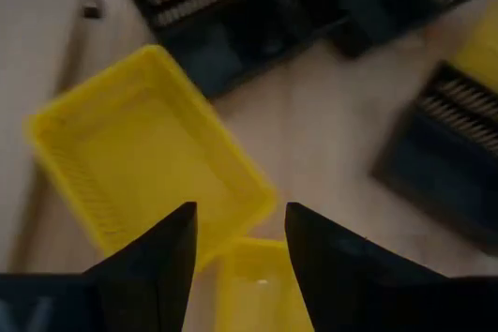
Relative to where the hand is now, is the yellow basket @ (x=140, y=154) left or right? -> Hmm, left.
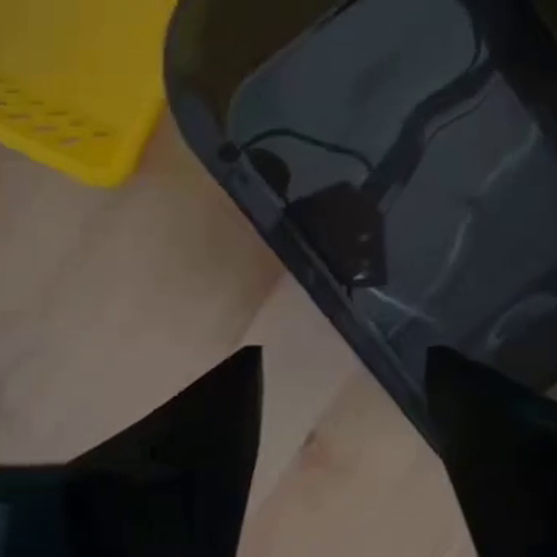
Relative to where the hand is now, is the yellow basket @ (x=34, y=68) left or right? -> Hmm, left.
